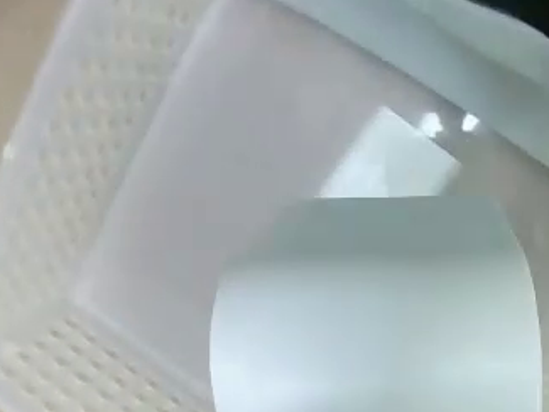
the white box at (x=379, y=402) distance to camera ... 7.9 cm.
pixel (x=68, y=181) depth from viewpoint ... 23.1 cm.
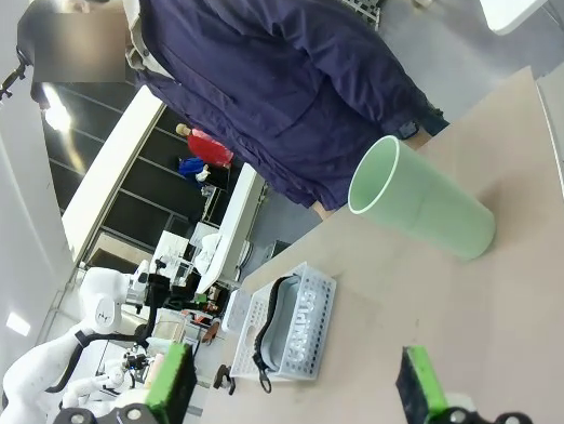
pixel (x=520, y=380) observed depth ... 28.8 cm.
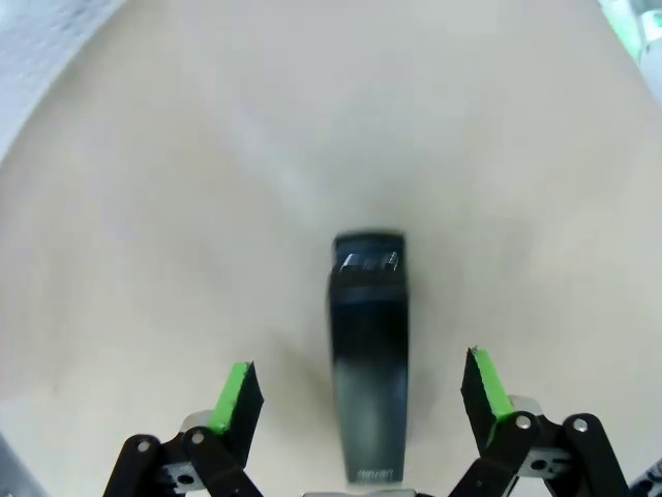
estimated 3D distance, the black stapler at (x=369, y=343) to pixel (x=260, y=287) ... 7.6 cm.
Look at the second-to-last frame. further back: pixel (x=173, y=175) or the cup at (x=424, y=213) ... Pixel (x=173, y=175).
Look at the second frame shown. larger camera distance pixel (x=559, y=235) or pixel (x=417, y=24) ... Pixel (x=417, y=24).
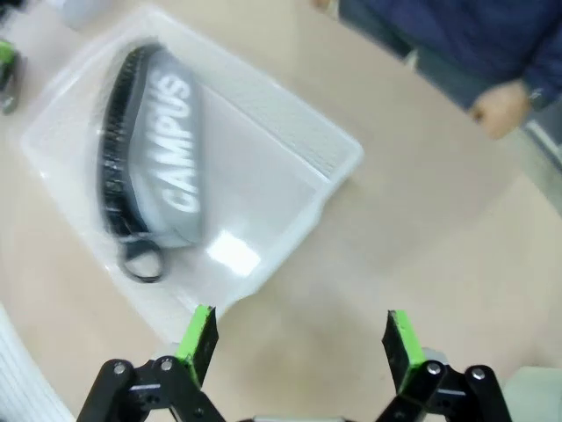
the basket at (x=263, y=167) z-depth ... 32.0 cm.
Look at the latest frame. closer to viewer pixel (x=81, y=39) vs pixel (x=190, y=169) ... Pixel (x=190, y=169).
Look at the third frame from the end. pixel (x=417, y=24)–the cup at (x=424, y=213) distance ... 331.6 cm.
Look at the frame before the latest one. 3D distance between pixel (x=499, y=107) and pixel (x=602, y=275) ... 10.5 cm.
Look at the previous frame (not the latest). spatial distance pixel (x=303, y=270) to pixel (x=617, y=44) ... 21.5 cm.
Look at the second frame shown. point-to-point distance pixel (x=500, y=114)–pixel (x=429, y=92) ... 217.1 cm.
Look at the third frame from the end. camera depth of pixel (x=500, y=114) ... 46.4 cm.
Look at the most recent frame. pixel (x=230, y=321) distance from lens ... 28.9 cm.
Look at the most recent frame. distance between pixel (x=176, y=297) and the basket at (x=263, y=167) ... 15.8 cm.
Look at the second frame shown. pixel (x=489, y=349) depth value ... 34.0 cm.
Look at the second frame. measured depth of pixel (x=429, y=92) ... 241.0 cm.
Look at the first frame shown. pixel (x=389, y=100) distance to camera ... 23.6 cm.
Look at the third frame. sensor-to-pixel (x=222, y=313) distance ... 18.8 cm.
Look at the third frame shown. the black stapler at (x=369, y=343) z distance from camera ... 12.6 cm.
